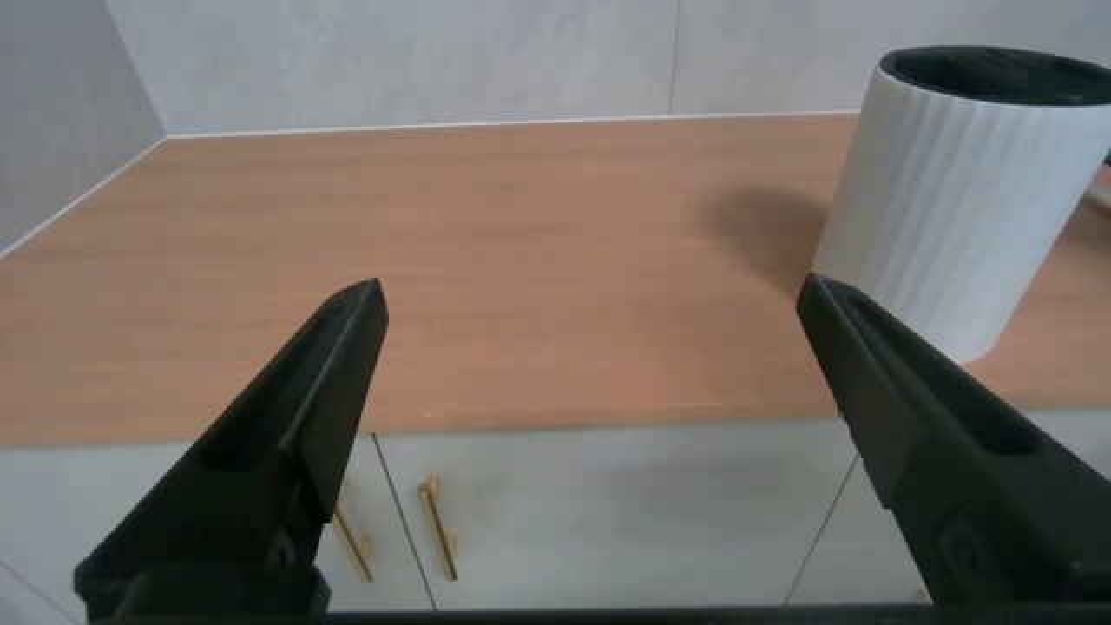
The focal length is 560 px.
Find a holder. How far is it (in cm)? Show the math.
Pixel: (955, 191)
Edge pixels: (860, 113), (1060, 232)
Size in pixels = √((1060 − 860)² + (232 − 113)²) = 233 px
Actual size ≈ 15.2 cm
Distance = focal length × actual size ÷ size in pixels = 560 × 15.2 ÷ 233 = 36.5 cm
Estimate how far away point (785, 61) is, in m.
0.853
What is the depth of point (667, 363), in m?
0.441
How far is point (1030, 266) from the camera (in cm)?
38.7
